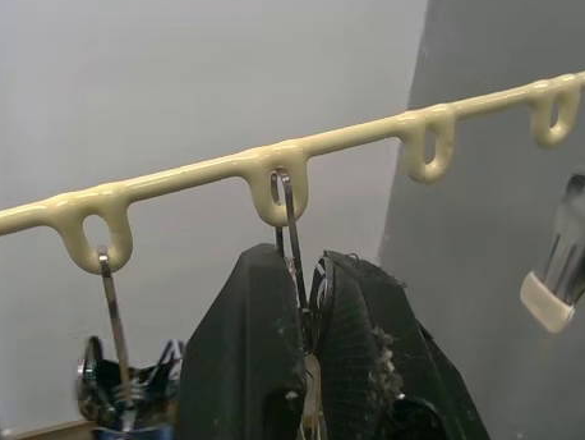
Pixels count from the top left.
camera-to-point at (x=265, y=157) distance ... 11.8 cm
the point at (x=432, y=125) z distance from camera ... 14.5 cm
the point at (x=106, y=207) camera distance ... 12.1 cm
